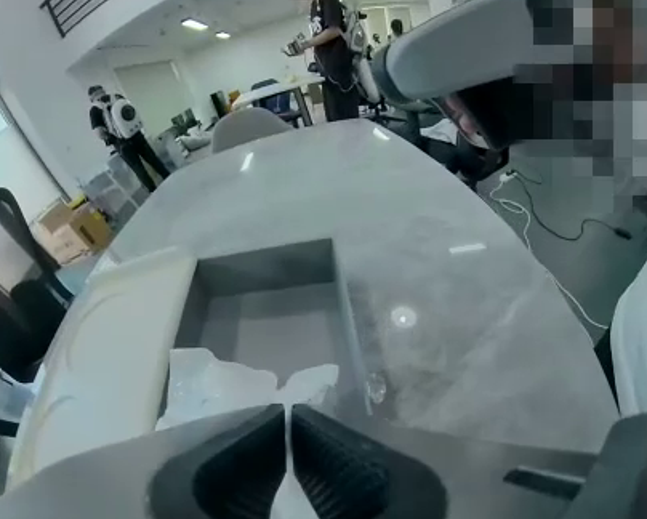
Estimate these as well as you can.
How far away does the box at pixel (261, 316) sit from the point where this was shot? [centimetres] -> 21.8 cm
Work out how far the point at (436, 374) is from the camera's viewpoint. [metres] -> 0.162 m
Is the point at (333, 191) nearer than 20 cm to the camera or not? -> no
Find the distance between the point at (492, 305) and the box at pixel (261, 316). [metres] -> 0.211 m
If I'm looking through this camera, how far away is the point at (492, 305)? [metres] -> 0.195 m
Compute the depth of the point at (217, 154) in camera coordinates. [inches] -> 26.8 in
